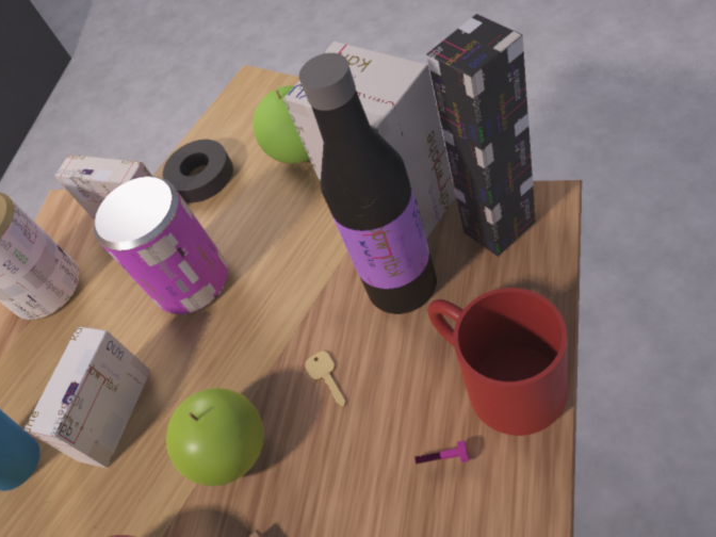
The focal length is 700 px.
The estimated depth of the spot at pixel (258, 429) from the camera is 50.4cm.
The 3D distance between the spot at pixel (332, 265) and the bolt seen at (445, 454) comes to 20.2cm.
The nearer to the camera, of the spot at pixel (332, 265) and the spot at pixel (526, 432), is the spot at pixel (526, 432).
From where the picture was taken, the spot at pixel (663, 18) is about 161.0cm away.
The segment joining the mug seen at (509, 353) and the spot at pixel (41, 271) has a length of 41.9cm.
